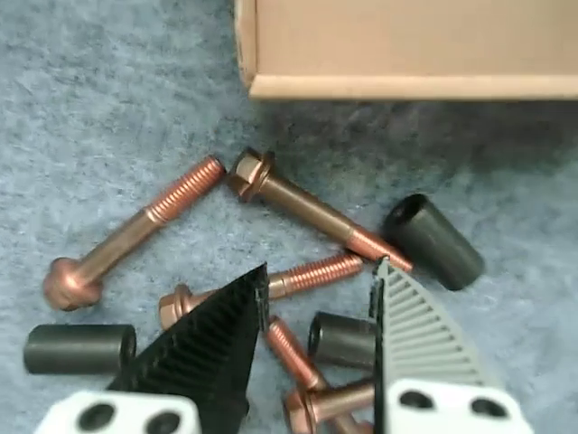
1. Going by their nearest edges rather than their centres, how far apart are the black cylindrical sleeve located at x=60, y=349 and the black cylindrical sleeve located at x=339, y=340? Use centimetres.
about 6.5 cm
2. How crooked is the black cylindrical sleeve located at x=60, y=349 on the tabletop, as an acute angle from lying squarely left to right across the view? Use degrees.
about 1°
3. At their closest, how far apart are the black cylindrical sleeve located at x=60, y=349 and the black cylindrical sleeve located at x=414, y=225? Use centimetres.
about 9.9 cm
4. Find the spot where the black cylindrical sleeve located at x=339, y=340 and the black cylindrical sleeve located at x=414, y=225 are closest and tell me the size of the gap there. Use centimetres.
about 2.8 cm
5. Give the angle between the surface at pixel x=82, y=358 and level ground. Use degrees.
about 6°
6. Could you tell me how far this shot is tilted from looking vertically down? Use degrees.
about 14°
